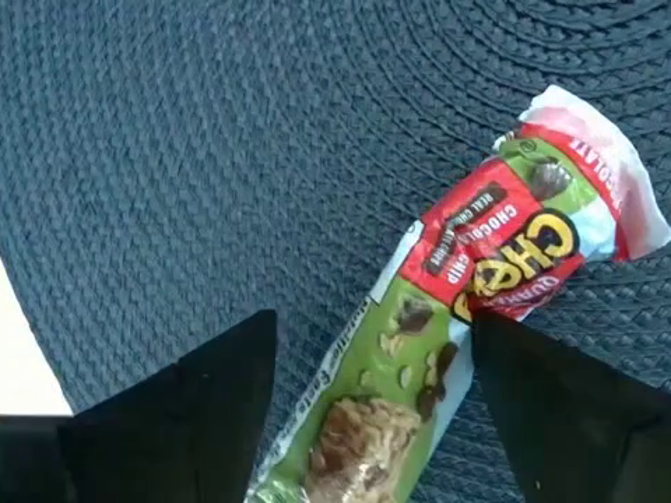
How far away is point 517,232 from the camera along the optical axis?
0.094 metres

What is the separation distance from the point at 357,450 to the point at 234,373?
1.49 inches

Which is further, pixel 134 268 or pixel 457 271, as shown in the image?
pixel 134 268

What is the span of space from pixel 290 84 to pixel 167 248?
0.059m

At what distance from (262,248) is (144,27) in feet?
0.249

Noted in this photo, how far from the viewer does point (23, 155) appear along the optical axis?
0.477 ft

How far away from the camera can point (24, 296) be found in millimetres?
146

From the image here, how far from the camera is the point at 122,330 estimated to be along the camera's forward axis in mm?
137

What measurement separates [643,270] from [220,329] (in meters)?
0.107

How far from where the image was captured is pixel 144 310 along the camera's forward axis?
0.135m

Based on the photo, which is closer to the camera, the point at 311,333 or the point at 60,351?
the point at 311,333

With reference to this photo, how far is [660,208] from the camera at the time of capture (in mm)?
101

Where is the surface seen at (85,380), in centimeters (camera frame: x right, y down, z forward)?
(-7.9, 4.1, 14.0)

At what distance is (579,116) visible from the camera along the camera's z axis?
9.6 centimetres

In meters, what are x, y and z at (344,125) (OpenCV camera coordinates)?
(0.002, -0.033, 0.118)

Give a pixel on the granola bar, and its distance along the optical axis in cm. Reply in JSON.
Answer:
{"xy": [432, 315], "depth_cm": 9.7}

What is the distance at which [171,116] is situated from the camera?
13.1 centimetres

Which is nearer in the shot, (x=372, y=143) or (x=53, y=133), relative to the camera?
(x=372, y=143)
